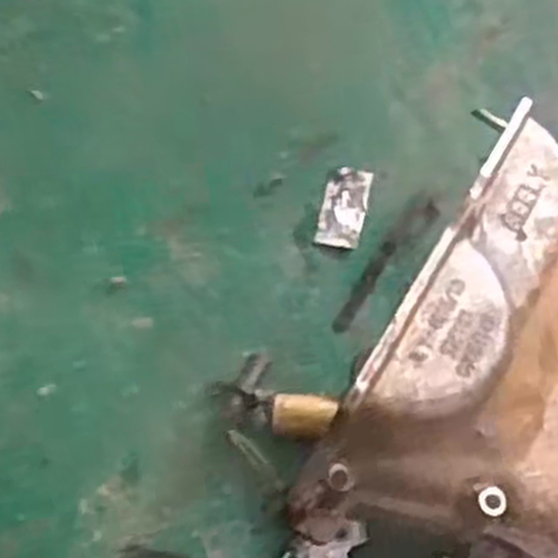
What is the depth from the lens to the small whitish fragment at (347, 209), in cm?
65.5
